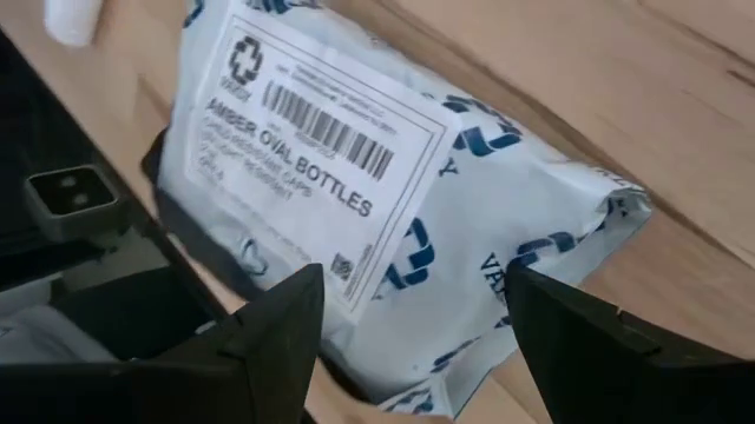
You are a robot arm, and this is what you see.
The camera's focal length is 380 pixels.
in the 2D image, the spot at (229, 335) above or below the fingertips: Below.
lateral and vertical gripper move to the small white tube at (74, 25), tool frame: Left: 0.206 m, then up: 0.082 m.
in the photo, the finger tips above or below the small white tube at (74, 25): Below.
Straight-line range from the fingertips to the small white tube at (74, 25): 0.279 m.
